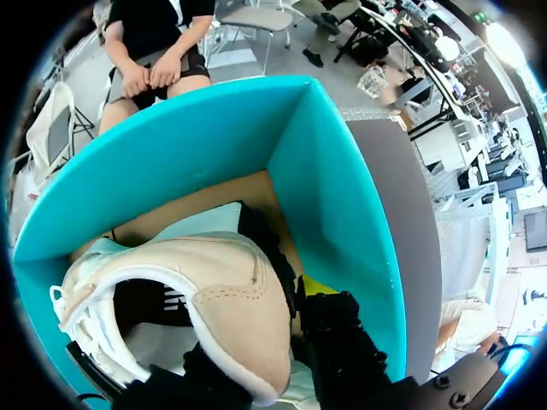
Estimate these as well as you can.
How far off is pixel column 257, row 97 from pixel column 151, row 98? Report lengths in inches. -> 27.4 inches.
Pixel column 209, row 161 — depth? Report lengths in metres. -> 0.122 metres.
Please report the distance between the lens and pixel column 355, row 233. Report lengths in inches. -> 3.6 inches.
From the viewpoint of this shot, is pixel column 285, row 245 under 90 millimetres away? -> No.
